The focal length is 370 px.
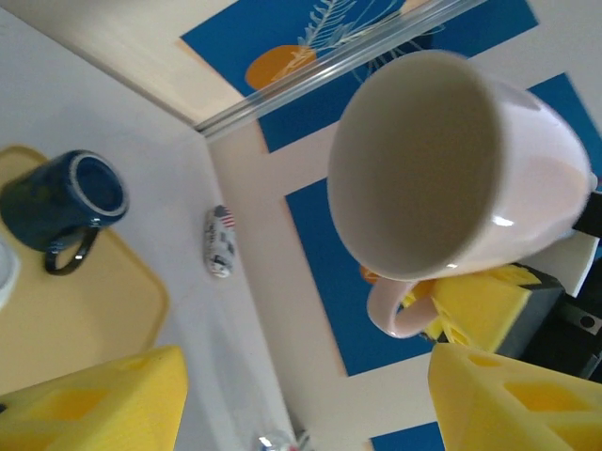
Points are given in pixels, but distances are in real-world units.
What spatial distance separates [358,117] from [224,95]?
0.753 metres

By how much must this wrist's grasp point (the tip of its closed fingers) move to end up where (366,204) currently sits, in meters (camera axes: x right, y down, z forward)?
(0.027, -0.044, 0.070)

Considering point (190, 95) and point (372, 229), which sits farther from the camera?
point (190, 95)

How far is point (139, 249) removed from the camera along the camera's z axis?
526 mm

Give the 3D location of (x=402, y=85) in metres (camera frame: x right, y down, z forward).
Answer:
(0.038, -0.052, 0.138)

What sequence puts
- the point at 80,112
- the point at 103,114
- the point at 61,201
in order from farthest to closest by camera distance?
the point at 103,114 → the point at 80,112 → the point at 61,201

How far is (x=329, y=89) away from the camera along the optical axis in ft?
2.806

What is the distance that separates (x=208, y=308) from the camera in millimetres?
626

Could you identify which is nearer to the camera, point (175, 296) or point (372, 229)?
point (372, 229)

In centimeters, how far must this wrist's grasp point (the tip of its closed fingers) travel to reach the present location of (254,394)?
62.3

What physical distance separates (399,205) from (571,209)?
0.070 m

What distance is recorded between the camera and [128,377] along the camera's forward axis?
0.241 feet

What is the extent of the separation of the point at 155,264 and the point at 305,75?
0.552 meters

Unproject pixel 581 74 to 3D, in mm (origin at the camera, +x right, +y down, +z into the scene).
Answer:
(535, -287, 699)

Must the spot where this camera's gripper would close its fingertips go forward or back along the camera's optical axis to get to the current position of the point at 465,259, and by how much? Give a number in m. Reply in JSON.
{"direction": "forward", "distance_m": 0.030}

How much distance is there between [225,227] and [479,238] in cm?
63.5

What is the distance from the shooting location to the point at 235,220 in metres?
0.883

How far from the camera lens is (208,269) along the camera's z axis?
670 millimetres

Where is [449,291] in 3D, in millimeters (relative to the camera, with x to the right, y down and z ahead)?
(67, 31, 168)

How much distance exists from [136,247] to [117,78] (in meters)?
0.352

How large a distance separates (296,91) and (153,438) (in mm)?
866

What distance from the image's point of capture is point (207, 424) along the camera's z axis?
51.1 centimetres

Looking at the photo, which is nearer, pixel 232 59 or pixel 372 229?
pixel 372 229

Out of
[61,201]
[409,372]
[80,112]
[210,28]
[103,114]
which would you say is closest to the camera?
[61,201]

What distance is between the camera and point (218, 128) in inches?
35.65

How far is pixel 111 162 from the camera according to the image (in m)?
0.542

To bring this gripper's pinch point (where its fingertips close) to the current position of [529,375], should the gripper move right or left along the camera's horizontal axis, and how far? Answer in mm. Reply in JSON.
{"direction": "right", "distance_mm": 43}
